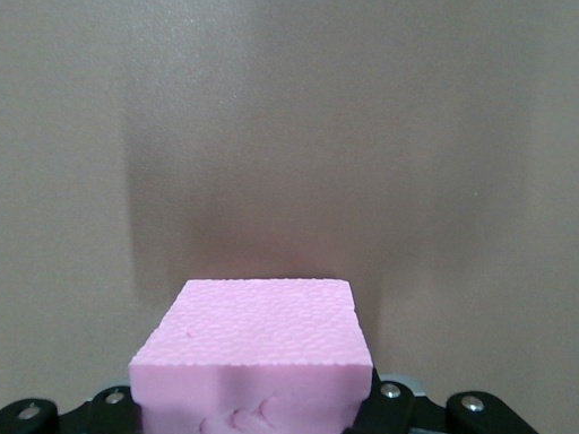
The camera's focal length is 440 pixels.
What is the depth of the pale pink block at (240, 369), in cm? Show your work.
Real size ≈ 5.6 cm
Edge pixels: (129, 369), (371, 369)
Size in the image = 371 − 129 = 242 px
Depth = focal length × real size ÷ size in the image = 440 × 5.6 ÷ 242 = 10.2 cm
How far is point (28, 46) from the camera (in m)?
0.150
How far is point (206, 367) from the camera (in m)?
0.101
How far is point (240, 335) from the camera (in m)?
0.115
